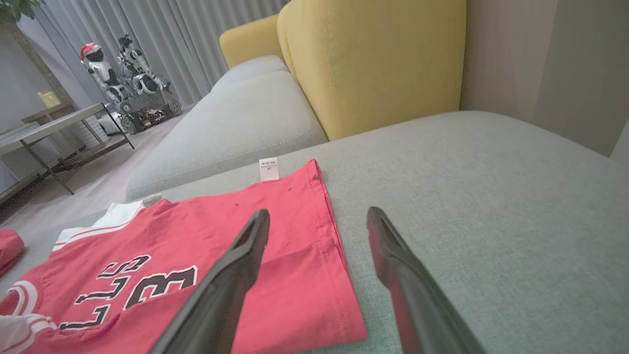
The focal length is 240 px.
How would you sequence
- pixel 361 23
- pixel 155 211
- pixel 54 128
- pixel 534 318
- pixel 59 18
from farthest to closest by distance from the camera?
1. pixel 59 18
2. pixel 54 128
3. pixel 361 23
4. pixel 155 211
5. pixel 534 318

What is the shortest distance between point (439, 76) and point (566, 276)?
0.468 metres

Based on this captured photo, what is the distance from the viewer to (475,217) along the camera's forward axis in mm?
225

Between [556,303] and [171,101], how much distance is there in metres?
3.680

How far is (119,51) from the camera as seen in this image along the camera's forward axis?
2.982 m

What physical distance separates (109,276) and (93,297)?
0.087ft

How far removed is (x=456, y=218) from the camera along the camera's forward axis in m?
0.230

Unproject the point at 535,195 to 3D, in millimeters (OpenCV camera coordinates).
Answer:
(215, -1, 230)

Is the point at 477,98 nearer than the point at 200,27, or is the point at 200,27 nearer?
the point at 477,98

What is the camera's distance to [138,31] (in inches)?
115.15

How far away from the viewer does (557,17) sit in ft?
1.084

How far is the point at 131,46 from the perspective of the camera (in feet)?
9.107

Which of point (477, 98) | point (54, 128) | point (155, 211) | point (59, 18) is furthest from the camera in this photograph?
point (59, 18)

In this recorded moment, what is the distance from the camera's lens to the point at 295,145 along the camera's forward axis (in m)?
0.612

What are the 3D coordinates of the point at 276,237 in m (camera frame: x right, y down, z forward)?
(-0.040, 0.043, 0.254)

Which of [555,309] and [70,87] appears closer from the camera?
[555,309]

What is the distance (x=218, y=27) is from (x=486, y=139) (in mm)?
3720

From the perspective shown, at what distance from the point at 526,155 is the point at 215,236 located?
378 millimetres

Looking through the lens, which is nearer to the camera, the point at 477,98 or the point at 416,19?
the point at 416,19

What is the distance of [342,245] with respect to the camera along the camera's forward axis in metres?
0.233

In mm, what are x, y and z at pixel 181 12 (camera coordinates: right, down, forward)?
(-1647, -2273, 2903)

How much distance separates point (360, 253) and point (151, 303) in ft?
0.649

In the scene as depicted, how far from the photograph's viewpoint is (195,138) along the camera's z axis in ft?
2.279
